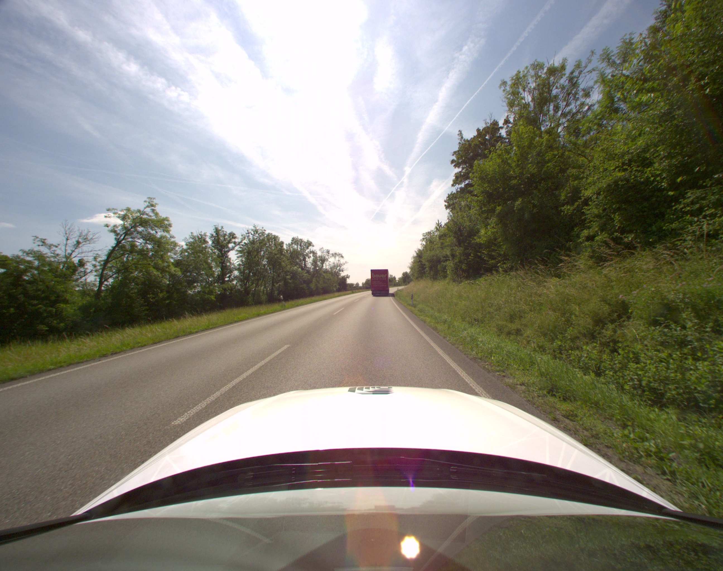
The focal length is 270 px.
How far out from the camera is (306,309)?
62.7ft

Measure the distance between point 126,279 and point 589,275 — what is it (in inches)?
1249

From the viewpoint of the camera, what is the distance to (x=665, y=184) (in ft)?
20.7

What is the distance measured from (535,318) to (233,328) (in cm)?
1051

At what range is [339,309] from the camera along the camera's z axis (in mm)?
18140

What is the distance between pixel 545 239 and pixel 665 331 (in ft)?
26.4

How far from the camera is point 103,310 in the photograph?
75.1ft

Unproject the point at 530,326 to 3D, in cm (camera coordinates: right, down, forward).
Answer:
(424, 108, 699)

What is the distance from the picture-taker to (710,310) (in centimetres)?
393

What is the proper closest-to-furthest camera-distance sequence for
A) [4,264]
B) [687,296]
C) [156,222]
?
[687,296] < [4,264] < [156,222]

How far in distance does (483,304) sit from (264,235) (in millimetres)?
49617

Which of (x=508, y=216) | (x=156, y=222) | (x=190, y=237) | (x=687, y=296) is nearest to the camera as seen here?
(x=687, y=296)

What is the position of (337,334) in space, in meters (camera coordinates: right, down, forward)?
(-0.93, 1.60, 8.54)

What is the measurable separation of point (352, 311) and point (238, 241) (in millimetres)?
37565

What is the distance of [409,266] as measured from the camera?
70852 mm

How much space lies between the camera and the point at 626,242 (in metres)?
7.45

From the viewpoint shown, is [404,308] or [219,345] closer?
[219,345]

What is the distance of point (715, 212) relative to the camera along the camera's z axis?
5.23m

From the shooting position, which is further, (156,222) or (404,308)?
(156,222)

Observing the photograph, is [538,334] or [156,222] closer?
[538,334]

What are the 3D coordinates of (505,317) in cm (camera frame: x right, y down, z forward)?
(446, 105, 866)

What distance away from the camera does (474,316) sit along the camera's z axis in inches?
416

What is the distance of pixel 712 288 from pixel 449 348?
4.25 m
